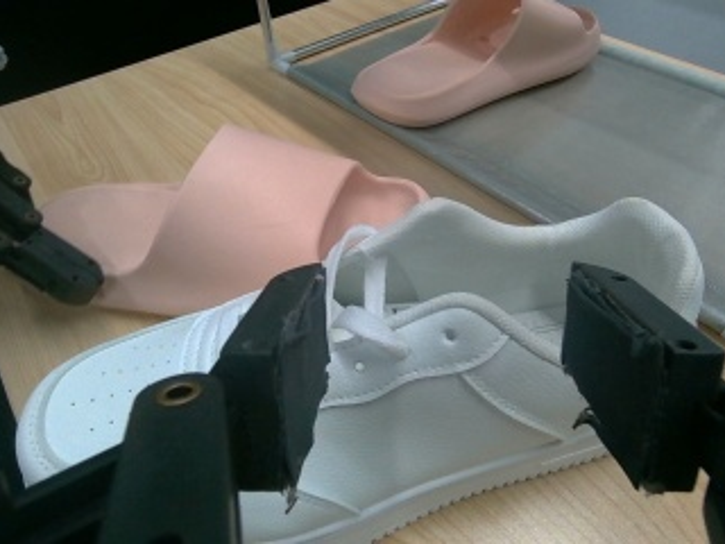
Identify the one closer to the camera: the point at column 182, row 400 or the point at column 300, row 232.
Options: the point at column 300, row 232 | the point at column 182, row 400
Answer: the point at column 182, row 400
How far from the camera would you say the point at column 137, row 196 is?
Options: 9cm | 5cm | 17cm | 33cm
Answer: 33cm
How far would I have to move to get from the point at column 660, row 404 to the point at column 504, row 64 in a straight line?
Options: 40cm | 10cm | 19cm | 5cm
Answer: 40cm
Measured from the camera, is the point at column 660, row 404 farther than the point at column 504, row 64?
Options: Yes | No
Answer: No
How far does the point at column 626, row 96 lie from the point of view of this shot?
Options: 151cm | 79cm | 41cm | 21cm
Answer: 41cm
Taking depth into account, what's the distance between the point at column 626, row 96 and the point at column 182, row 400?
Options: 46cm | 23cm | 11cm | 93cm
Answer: 46cm
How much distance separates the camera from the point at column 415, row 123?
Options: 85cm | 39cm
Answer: 39cm
